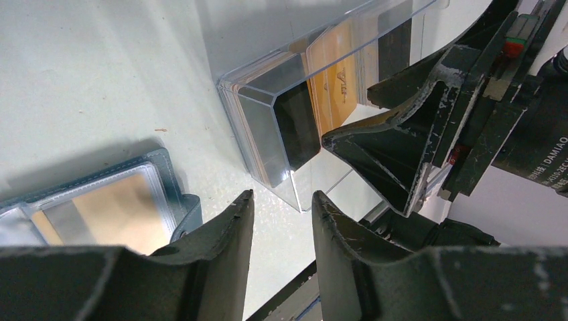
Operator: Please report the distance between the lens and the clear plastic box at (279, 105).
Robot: approximately 0.192 m
